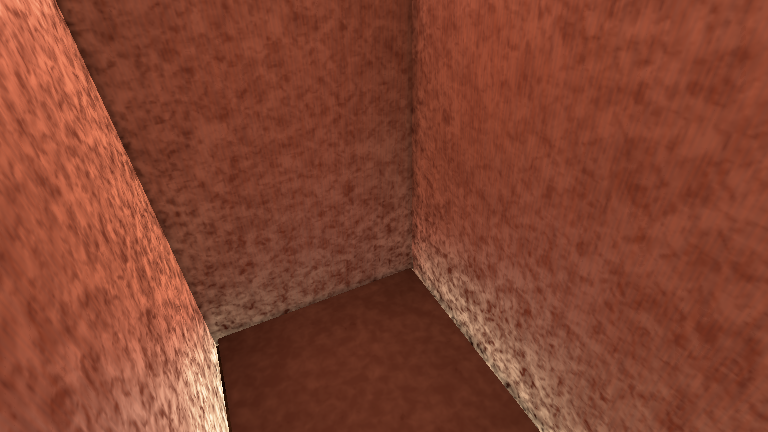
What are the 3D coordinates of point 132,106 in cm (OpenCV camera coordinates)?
(-70.1, -30.5, 110.2)

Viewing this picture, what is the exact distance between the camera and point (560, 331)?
1.084 metres

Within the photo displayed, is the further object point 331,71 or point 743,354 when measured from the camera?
point 331,71

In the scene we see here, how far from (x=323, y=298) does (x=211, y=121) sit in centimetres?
93.3

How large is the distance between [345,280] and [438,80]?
97.5 centimetres

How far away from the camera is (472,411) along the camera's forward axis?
53.08 inches

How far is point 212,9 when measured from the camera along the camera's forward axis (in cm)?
106.7

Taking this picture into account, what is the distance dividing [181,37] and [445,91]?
0.773 metres

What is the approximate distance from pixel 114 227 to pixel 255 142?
0.555 meters

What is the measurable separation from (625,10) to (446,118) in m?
0.653

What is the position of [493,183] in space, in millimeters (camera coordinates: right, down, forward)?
(324, -96, 1169)

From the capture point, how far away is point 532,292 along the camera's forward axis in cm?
114.7

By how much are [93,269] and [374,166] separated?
1041 mm

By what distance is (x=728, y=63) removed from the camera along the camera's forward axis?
575 millimetres

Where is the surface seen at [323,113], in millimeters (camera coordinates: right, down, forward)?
(-207, -351, 1355)

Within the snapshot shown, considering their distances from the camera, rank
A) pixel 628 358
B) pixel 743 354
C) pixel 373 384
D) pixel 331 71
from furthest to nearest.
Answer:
1. pixel 373 384
2. pixel 331 71
3. pixel 628 358
4. pixel 743 354

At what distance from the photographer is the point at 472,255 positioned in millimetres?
1401

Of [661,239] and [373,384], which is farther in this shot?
[373,384]

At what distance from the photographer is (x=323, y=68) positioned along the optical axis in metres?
1.277

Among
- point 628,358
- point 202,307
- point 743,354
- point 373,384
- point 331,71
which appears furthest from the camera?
point 202,307

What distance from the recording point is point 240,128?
49.63 inches

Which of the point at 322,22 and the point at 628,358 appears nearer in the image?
the point at 628,358

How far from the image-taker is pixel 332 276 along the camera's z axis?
5.799 ft
